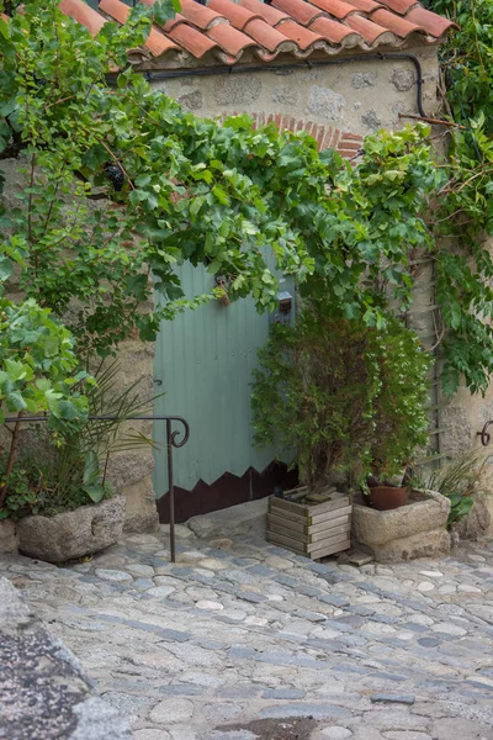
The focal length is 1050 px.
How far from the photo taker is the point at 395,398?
648cm

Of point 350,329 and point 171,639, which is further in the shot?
point 350,329

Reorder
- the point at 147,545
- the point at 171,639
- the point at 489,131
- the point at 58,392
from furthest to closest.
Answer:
the point at 489,131, the point at 147,545, the point at 171,639, the point at 58,392

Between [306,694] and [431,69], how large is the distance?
15.6 feet

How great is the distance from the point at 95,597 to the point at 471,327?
3.56 meters

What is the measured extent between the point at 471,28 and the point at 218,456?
131 inches

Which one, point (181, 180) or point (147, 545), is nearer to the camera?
point (181, 180)

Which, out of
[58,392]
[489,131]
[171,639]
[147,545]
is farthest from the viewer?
[489,131]

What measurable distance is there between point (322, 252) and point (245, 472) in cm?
197

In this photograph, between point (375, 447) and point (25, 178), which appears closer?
point (25, 178)

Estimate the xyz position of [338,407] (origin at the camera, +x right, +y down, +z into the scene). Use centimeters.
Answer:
(57, 23, 656)

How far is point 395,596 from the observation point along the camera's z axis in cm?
613

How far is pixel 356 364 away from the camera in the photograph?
21.6 feet

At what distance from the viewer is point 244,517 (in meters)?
6.80

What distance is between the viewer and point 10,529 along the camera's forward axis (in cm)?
550

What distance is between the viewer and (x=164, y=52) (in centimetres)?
585

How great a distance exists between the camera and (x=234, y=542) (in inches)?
259

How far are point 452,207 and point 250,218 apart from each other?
2510 millimetres

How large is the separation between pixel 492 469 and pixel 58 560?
3850mm

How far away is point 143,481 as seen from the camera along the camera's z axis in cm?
625

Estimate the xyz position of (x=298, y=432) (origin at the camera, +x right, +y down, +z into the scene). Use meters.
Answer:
(0.33, 0.39, 6.55)

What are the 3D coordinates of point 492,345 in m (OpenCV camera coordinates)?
(1.75, -0.17, 7.50)

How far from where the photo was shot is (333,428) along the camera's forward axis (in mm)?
6551
